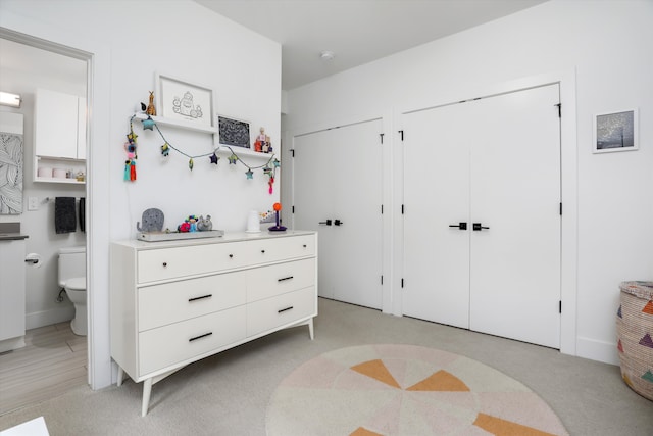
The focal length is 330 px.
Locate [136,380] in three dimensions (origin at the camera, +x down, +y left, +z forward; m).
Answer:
(0.81, 0.95, 1.64)

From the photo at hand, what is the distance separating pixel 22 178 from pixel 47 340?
1452 millimetres

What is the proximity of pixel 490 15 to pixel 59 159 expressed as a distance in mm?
4028

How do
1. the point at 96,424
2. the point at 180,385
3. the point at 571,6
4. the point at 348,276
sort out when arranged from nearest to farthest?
1. the point at 96,424
2. the point at 180,385
3. the point at 571,6
4. the point at 348,276

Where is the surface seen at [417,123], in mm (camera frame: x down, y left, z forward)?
(-889, -855, 3076)

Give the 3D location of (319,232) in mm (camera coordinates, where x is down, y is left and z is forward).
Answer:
(169, 79, 3895)

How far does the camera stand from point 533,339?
2.52m

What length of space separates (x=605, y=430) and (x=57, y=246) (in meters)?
4.26

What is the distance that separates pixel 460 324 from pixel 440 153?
1.52 metres

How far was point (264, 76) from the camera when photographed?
2840mm

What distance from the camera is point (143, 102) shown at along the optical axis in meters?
2.08

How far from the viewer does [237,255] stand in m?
2.06

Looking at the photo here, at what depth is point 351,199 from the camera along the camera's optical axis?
11.7 feet

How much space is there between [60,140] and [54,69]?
0.63 m

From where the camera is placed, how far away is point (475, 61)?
2762 mm

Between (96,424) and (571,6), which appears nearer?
(96,424)

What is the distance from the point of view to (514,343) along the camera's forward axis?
254 cm

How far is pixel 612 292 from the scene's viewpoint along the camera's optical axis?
7.23ft

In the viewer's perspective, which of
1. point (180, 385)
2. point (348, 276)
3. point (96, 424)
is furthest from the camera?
point (348, 276)

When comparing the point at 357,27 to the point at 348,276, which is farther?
the point at 348,276

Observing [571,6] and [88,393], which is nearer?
[88,393]

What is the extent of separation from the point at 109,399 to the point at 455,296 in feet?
8.51

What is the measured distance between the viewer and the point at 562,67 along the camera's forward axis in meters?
2.37
